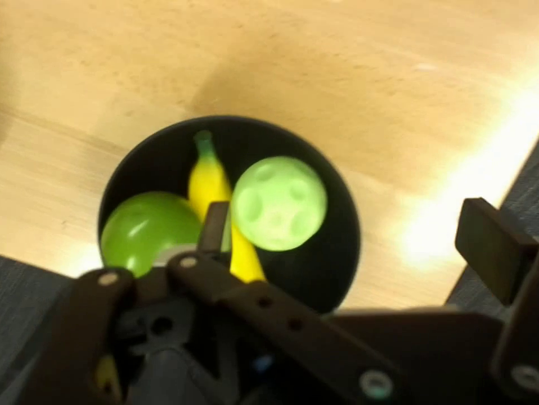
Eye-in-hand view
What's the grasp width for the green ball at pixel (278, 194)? About 6.1 cm.
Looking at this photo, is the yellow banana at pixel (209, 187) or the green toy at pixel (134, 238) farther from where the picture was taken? The yellow banana.
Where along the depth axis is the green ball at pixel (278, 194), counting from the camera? About 25.7 cm.
